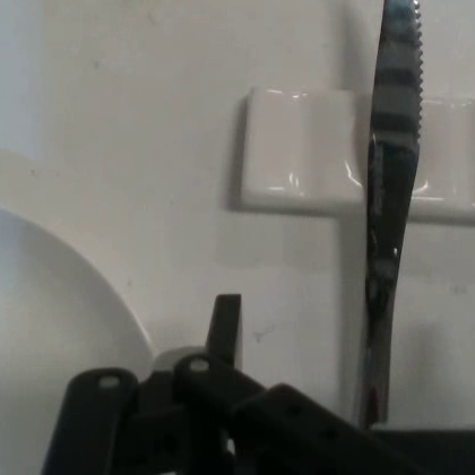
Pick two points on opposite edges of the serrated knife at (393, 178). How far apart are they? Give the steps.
Actual span ≈ 1.6 cm
Opposite edges: (368, 177), (414, 180)
Span in the image = sqrt((414 - 368)^2 + (180 - 177)^2) = 46 px
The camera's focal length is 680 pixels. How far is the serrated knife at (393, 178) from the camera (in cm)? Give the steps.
Depth = focal length * actual span / span in the image = 680 * 1.6 / 46 = 23.7 cm
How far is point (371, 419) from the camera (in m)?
0.243
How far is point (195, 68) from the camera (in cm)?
26.1
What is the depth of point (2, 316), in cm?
24.3
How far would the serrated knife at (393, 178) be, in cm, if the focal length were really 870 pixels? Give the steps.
Depth = focal length * actual span / span in the image = 870 * 1.6 / 46 = 30.3 cm
